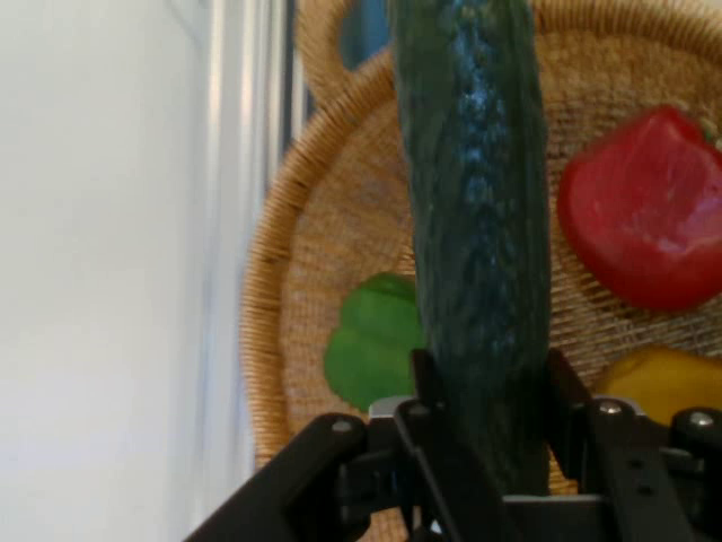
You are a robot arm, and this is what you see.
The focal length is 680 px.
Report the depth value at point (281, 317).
About 348 millimetres
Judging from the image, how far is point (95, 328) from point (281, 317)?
About 170 millimetres
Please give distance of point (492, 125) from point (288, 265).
About 215 millimetres
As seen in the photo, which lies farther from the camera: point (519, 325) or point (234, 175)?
Point (234, 175)
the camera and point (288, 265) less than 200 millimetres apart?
No
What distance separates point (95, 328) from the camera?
About 452 millimetres
